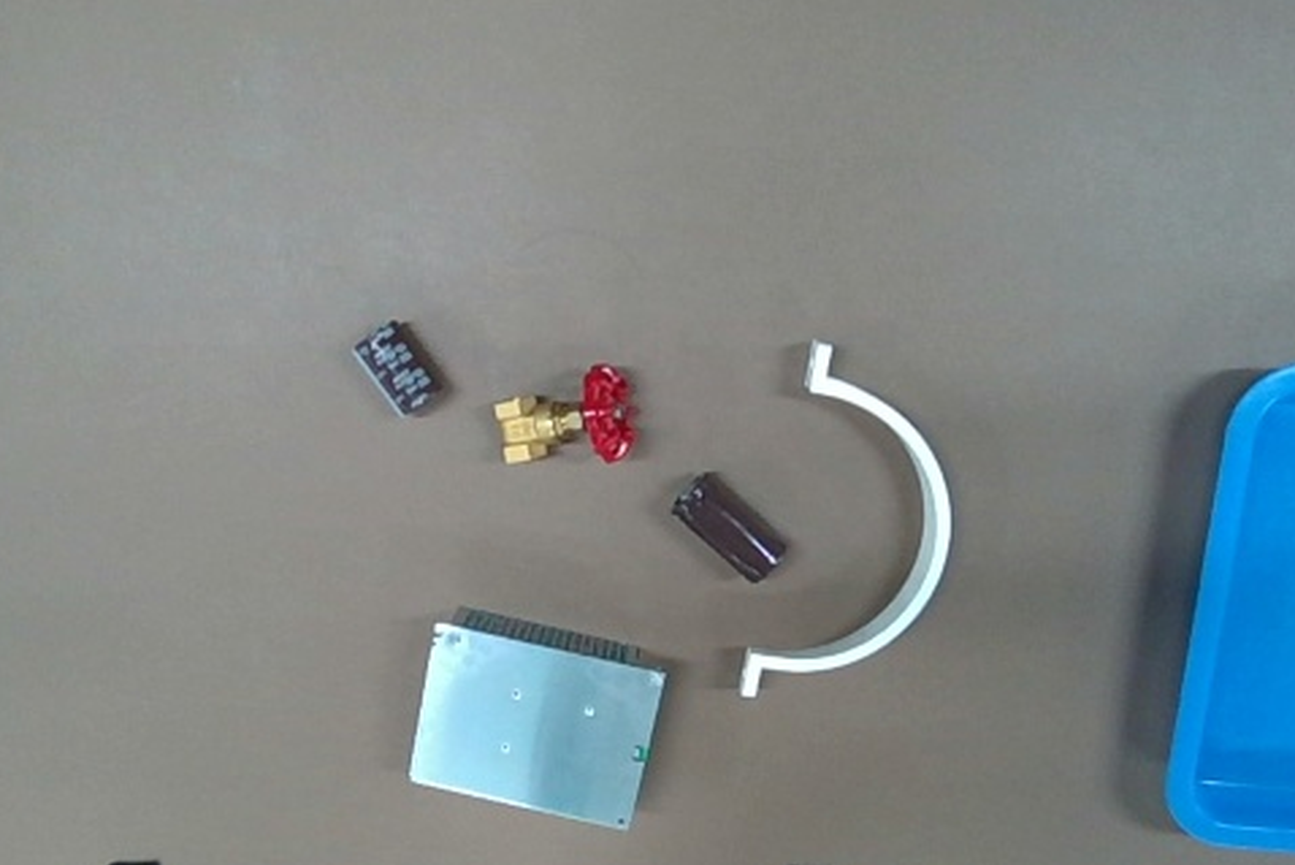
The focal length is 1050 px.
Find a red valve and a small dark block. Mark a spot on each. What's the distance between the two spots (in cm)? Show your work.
Red valve: pixel (605, 408), depth ≈ 54.2 cm
Small dark block: pixel (708, 503), depth ≈ 56.7 cm
Offset across the image ≈ 7.5 cm
Depth offset = 56.7 - 54.2 = 2.5 cm
Total distance = sqrt(offset across the image^2 + depth offset^2) = sqrt(7.5^2 + 2.5^2) = 7.9 cm
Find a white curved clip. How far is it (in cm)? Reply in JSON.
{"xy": [884, 630], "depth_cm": 57.2}
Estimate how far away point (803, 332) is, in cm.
56.7
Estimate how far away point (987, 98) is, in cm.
53.4
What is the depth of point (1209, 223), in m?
0.535
